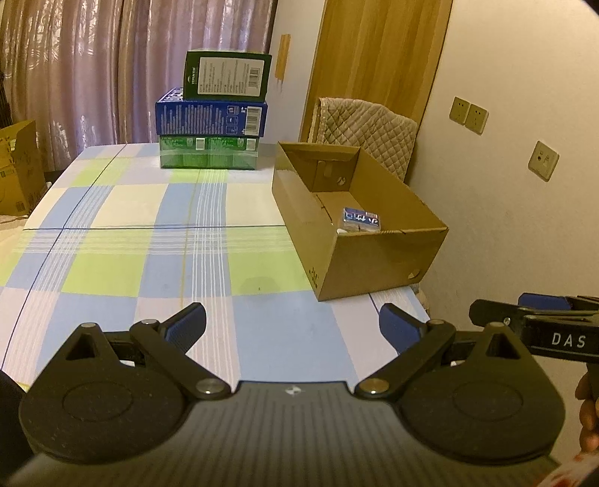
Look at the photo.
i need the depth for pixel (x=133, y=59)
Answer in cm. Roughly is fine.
approximately 113cm
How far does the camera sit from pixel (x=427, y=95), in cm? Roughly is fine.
approximately 92cm
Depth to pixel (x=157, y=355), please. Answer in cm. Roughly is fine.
approximately 7cm
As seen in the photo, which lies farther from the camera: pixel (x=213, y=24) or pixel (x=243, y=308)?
pixel (x=213, y=24)
